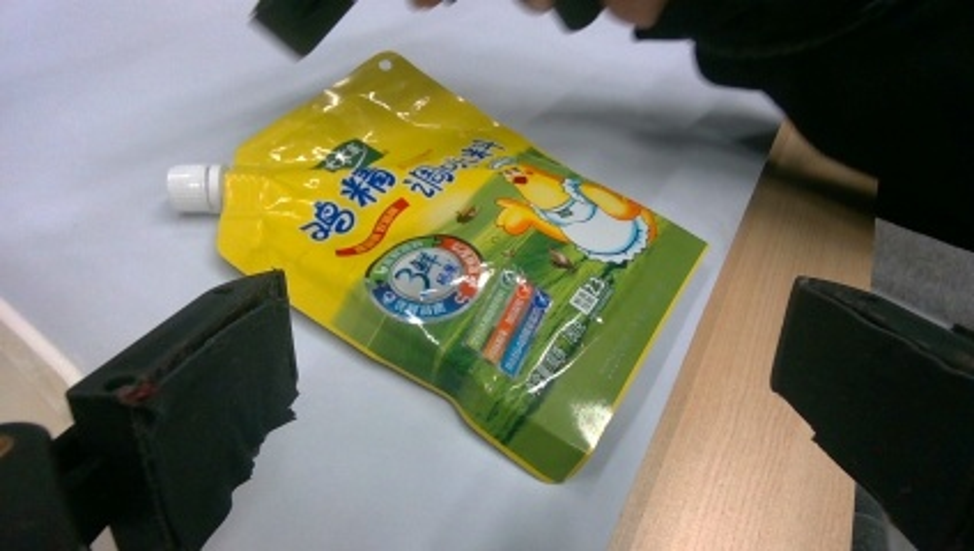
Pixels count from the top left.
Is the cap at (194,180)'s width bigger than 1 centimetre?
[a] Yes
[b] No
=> [a] Yes
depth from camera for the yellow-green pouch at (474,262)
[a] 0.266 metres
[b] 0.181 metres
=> [b] 0.181 metres
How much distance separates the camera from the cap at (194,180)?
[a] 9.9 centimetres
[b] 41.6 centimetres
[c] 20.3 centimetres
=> [c] 20.3 centimetres
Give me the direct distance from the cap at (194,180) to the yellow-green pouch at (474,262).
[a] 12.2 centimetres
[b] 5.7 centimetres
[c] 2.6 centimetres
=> [a] 12.2 centimetres
